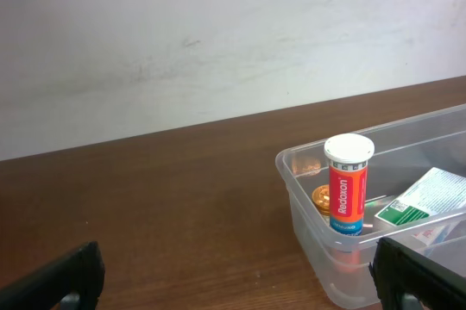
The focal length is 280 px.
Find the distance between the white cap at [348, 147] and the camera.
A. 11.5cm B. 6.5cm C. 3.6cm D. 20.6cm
D
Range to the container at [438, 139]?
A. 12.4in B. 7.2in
A
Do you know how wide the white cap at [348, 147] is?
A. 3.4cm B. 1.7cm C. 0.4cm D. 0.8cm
A
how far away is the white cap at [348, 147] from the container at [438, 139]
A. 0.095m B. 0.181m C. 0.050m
B
